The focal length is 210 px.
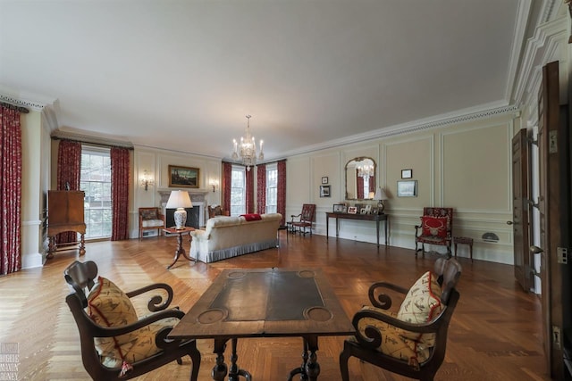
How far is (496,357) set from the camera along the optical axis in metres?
1.57

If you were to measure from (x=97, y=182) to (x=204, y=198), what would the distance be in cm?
284

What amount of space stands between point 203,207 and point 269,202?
2.42 m

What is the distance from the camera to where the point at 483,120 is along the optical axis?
12.8 ft

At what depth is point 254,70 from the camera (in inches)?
106

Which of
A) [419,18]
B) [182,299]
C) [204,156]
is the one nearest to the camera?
[419,18]

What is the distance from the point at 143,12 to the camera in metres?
1.86

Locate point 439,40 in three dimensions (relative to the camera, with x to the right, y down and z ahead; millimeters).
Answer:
(1574, -1542, 2205)

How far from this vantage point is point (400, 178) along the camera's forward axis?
4.97 metres

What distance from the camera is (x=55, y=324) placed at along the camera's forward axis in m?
1.98

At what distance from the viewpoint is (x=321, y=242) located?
5.53m

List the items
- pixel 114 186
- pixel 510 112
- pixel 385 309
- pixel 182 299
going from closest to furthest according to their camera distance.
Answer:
pixel 385 309
pixel 182 299
pixel 510 112
pixel 114 186

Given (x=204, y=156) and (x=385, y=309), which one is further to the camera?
(x=204, y=156)

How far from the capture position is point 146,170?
6.35 meters

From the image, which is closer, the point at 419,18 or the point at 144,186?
the point at 419,18

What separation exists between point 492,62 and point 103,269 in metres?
6.20

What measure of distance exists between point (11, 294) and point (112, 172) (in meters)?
3.85

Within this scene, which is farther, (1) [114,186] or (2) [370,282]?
(1) [114,186]

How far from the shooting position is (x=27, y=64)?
263cm

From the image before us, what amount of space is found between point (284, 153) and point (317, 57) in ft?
16.7

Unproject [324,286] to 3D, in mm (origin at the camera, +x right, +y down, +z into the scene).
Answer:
(266, 660, 1468)

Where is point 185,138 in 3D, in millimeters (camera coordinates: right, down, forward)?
(-2727, -1406, 5824)

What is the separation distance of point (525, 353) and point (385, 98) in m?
3.33
